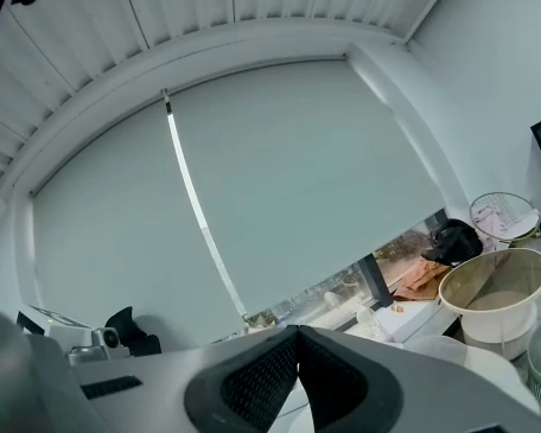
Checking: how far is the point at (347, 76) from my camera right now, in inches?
57.3
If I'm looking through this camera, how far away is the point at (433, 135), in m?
1.048
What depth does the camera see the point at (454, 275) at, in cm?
74.2
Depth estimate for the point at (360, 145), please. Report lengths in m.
1.218
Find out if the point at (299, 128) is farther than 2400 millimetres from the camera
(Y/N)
N
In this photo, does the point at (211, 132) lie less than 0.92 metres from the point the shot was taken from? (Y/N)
N
